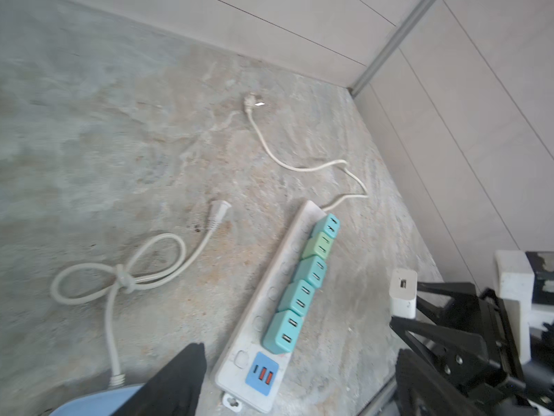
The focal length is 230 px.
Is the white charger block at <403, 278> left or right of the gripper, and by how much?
Right by 11.6 centimeters.
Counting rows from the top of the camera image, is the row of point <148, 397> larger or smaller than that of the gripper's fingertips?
Larger.
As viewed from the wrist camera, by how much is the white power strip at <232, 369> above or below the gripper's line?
Down by 17.4 centimeters.
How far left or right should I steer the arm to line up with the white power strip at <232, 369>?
Left by 7.9 centimeters.
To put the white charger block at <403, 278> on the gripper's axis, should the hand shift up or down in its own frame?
Down.
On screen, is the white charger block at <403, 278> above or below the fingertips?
Above.
